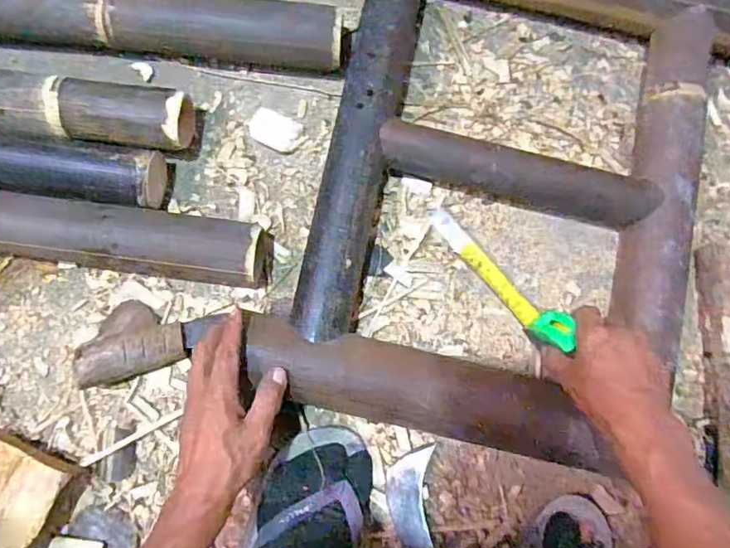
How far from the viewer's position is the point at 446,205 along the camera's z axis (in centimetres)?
61.5

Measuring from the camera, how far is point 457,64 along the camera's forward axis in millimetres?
643

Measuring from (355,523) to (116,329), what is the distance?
321 mm

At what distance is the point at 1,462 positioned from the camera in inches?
19.64

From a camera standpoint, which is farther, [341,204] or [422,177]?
[422,177]

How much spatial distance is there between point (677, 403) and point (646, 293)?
14.6 cm

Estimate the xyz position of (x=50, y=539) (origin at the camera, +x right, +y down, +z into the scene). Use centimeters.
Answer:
(-32.1, 27.0, 51.5)

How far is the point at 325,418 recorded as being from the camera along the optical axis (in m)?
0.575

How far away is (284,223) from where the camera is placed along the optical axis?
605mm

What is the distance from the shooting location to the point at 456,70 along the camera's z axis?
0.642 m

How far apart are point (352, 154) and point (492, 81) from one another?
226 mm

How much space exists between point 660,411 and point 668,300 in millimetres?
176

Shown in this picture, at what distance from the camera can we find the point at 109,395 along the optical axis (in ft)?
1.837

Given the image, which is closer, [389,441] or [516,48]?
[389,441]

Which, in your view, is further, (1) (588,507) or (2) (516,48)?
(2) (516,48)

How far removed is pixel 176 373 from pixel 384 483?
10.22 inches

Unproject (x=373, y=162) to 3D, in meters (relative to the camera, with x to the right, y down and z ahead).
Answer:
(0.008, -0.117, 0.550)

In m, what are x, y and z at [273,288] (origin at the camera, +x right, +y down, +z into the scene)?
(-0.106, 0.016, 0.591)

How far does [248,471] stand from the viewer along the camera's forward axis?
439mm

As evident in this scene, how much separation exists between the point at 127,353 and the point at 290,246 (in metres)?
0.210

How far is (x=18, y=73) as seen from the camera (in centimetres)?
55.0
